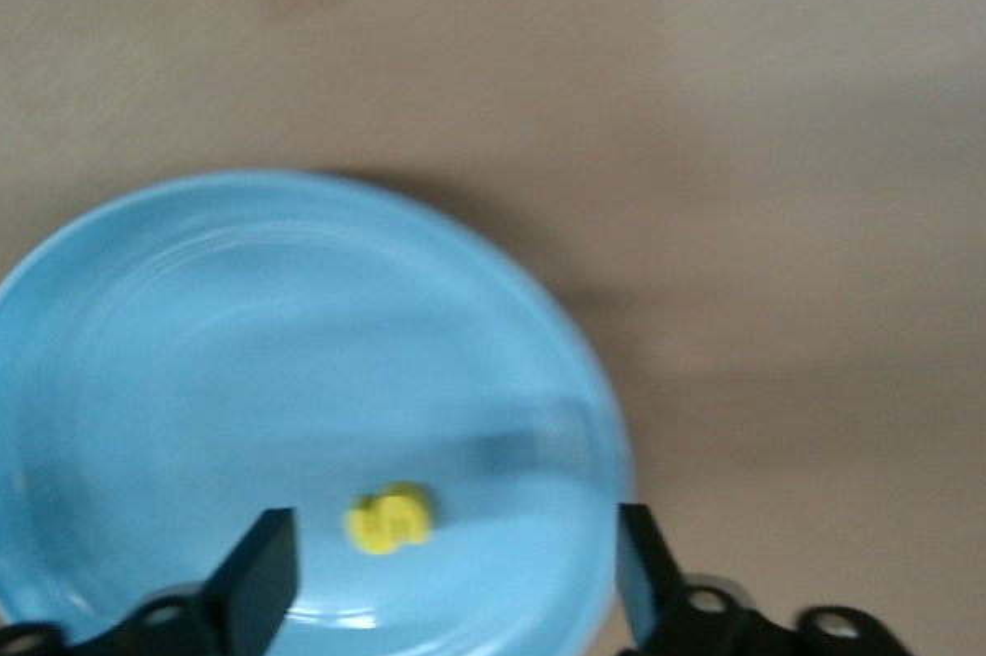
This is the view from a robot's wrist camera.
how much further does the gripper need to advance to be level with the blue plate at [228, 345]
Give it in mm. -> Approximately 28 mm.
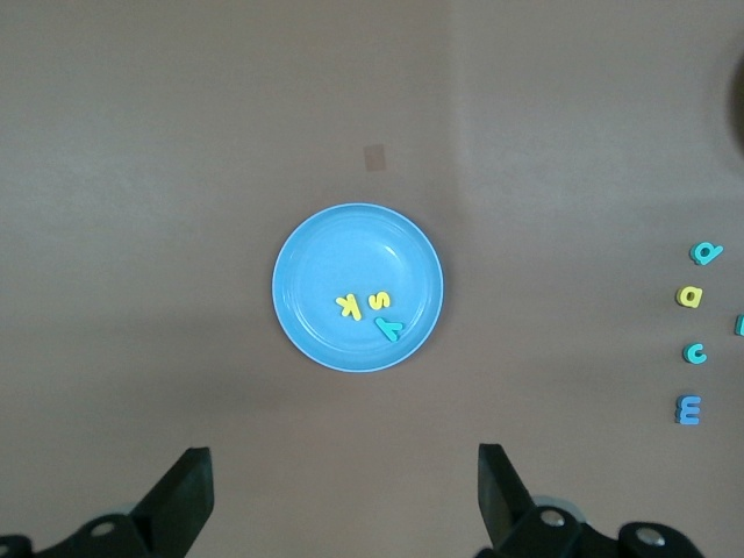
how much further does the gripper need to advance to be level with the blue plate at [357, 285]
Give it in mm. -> Approximately 378 mm.
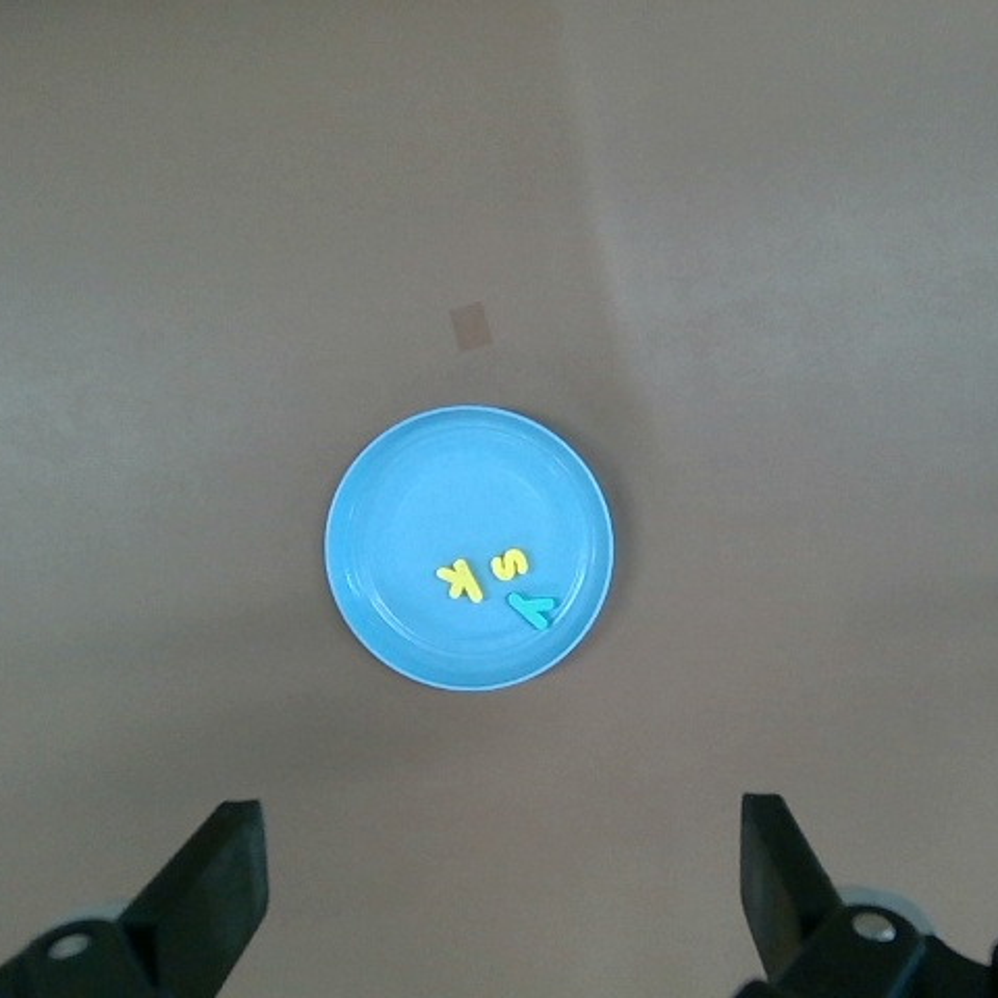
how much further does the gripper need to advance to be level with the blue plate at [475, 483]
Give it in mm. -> Approximately 407 mm.
